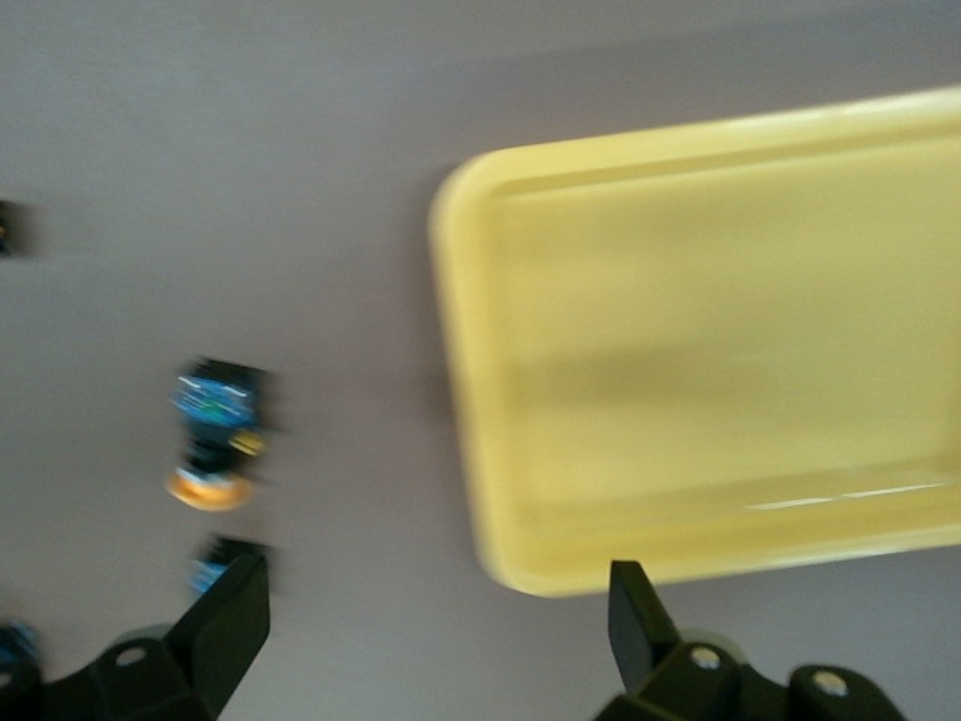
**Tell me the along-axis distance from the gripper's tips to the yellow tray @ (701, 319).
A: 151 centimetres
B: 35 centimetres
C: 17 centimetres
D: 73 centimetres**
C: 17 centimetres

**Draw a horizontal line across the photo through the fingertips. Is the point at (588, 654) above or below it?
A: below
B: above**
A: below

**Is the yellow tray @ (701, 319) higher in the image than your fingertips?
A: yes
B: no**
A: yes

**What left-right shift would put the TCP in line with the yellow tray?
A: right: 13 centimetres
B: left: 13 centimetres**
A: right: 13 centimetres

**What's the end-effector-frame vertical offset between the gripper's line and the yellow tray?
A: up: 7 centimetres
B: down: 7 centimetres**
A: up: 7 centimetres

